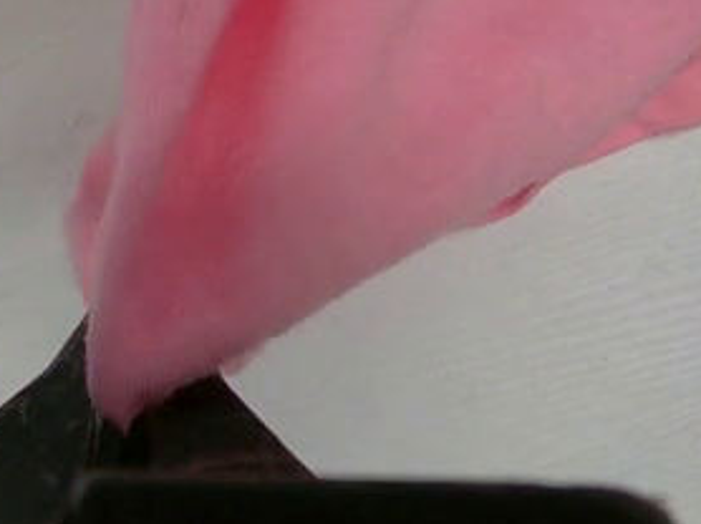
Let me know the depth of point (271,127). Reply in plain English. Seen from the camera, point (271,127) lies at a depth of 17.6 cm.
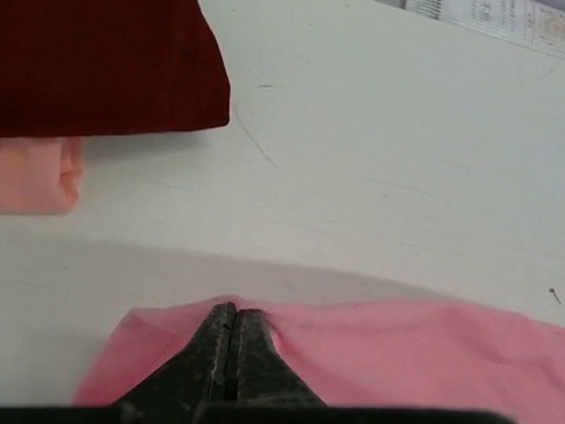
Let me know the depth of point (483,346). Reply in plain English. Seen from the camera, point (483,346) lies at a depth of 26.9 cm.
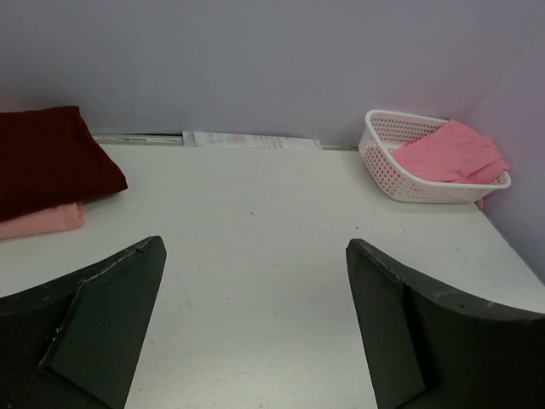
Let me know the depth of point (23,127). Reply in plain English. Seen from the camera, point (23,127) lies at a depth of 48.1 cm.
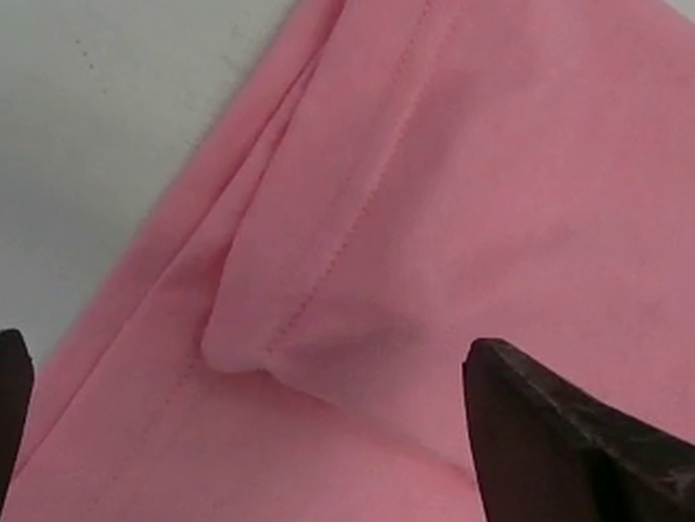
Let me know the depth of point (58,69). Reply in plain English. Seen from the camera, point (58,69) lies at a depth of 17.5 cm.
